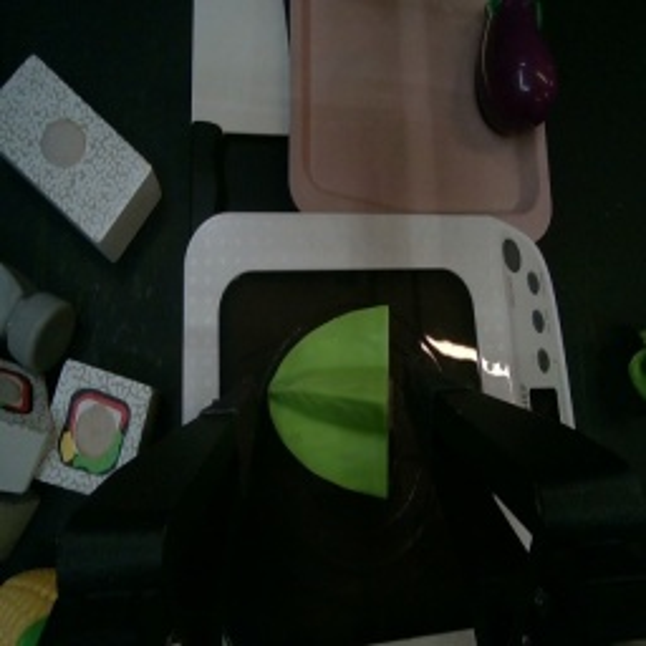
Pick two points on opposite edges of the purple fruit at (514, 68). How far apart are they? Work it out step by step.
Real span ≈ 3.6 cm
Edges: (478, 68), (553, 68)
Apparent span = 553 − 478 = 75 px
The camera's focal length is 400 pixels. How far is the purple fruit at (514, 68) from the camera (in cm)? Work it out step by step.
Distance = focal length × real span / apparent span = 400 × 3.6 / 75 = 19.2 cm
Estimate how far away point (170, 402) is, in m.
0.18
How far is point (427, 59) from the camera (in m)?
0.22
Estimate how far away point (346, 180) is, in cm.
20.4
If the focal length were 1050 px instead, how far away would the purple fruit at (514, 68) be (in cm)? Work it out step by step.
Distance = focal length × real span / apparent span = 1050 × 3.6 / 75 = 50.4 cm
